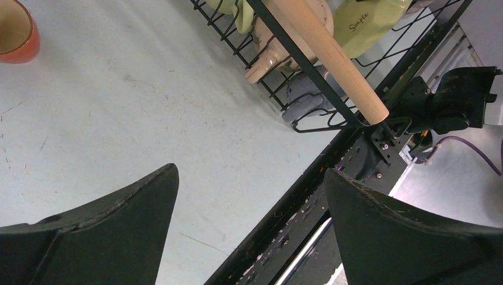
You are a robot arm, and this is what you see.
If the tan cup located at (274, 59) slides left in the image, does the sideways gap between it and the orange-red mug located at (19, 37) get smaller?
yes
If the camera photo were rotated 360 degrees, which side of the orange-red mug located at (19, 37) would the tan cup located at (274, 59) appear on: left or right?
right
